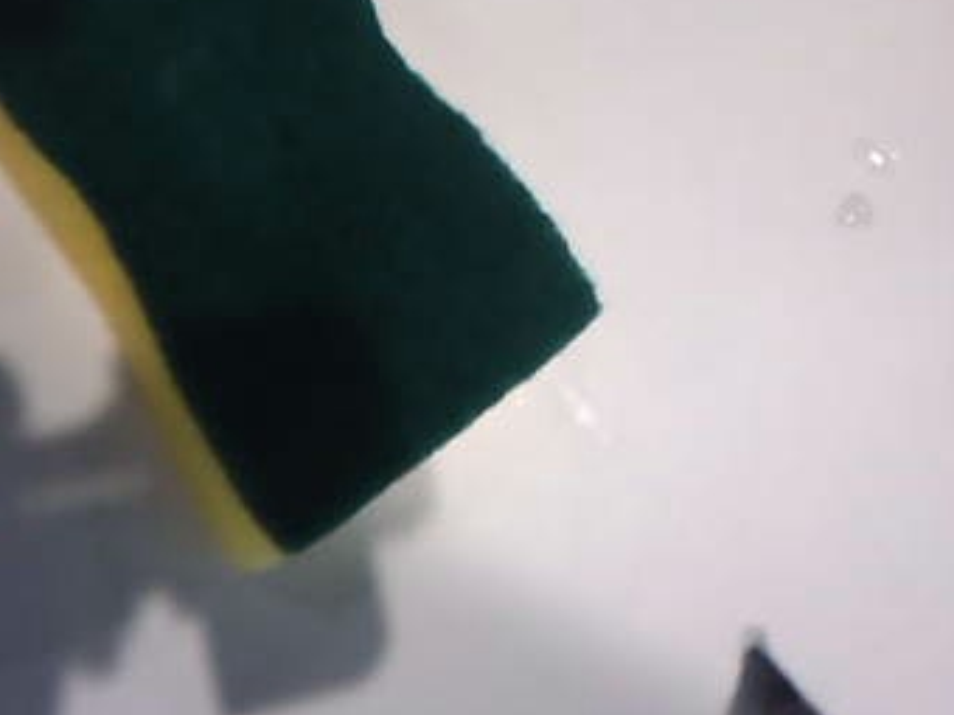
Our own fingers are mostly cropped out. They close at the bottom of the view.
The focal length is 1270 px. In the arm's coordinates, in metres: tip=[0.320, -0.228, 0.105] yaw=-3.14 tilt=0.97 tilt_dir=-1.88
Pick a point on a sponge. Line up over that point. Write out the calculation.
Sponge: at (265, 166)
Where the gripper would land: (90, 697)
Gap right in the picture ~ 0.010 m
Gap up in the picture ~ 0.076 m
Picture right, in the arm's axes = (cos(yaw), sin(yaw)) = (cos(-3.14), sin(-3.14)) = (-1.000, -0.002)
Picture up, in the arm's axes = (-sin(yaw), cos(yaw)) = (0.002, -1.000)
Move = gap right * picture right + gap up * picture up = 0.010 * (-1.000, -0.002) + 0.076 * (0.002, -1.000) = (-0.010, -0.076) m
New position = tip + move = (0.320, -0.228) + (-0.010, -0.076) = (0.310, -0.304) m
Length of the move = sqrt((-0.010)**2 + (-0.076)**2) = 0.077 m
Lined up to begin with (within 0.02 m)? 0.077 >= 0.02, so no
